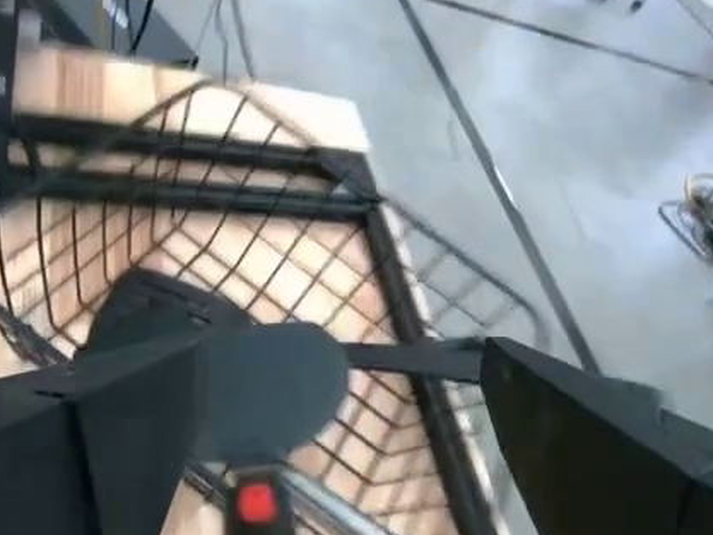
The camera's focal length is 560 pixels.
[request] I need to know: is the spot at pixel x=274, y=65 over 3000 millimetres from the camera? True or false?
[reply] false
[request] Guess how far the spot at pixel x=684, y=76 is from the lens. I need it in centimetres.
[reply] 433.4 centimetres
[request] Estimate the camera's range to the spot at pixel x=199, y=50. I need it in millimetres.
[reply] 2017 millimetres
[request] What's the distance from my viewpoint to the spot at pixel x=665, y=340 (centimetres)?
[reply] 229.1 centimetres
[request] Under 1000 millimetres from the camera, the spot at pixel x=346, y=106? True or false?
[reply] true
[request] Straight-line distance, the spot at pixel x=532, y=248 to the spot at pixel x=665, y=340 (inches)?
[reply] 24.9 inches
